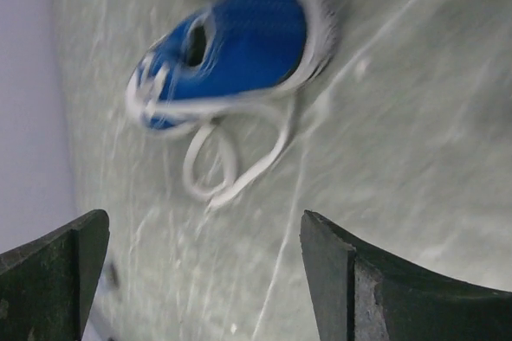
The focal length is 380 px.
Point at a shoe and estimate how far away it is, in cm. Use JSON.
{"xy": [245, 51], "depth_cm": 20.0}
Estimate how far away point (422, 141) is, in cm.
18.6
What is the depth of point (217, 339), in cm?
39.4
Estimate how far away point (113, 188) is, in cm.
61.9
